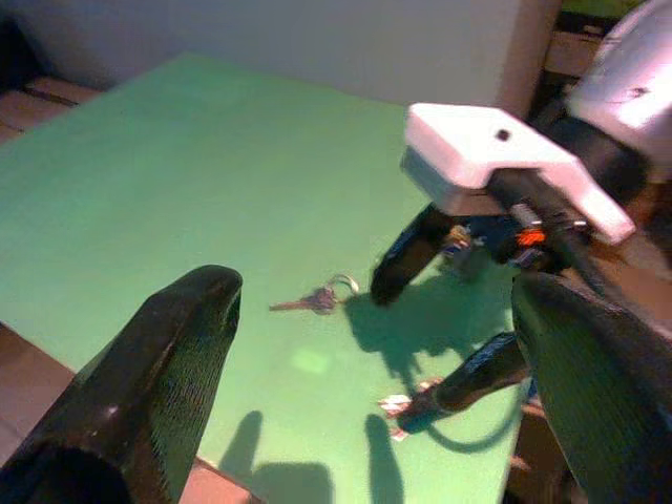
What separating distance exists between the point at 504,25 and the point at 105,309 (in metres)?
0.47

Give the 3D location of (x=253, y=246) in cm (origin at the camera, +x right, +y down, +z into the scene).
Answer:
(-7.8, -0.7, 38.2)

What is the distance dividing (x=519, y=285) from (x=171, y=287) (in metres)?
0.08

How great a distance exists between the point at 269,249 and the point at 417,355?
15.8 centimetres

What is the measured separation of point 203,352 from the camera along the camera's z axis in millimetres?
79

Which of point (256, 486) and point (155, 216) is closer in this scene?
point (256, 486)

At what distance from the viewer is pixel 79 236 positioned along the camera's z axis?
395mm

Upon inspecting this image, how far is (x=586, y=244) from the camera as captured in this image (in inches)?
6.39

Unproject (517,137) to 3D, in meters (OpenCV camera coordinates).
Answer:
(0.065, -0.043, 0.156)

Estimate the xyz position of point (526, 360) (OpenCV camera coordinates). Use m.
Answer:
(0.042, 0.024, 0.097)

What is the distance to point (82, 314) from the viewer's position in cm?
33.8

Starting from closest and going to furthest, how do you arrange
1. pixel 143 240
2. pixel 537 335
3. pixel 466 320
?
pixel 537 335 → pixel 466 320 → pixel 143 240

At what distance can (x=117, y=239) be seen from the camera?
392 millimetres

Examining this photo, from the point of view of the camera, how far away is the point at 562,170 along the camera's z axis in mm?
153

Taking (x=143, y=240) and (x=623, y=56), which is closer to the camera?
(x=623, y=56)

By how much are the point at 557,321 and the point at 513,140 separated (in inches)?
3.54

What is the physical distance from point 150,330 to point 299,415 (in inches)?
9.17

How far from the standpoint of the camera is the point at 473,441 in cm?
26.8

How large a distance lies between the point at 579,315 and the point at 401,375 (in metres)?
0.23

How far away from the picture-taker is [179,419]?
0.229ft

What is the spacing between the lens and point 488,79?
0.49m

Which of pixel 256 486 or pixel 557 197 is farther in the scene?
pixel 256 486

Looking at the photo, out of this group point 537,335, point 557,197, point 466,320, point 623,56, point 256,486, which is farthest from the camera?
point 466,320
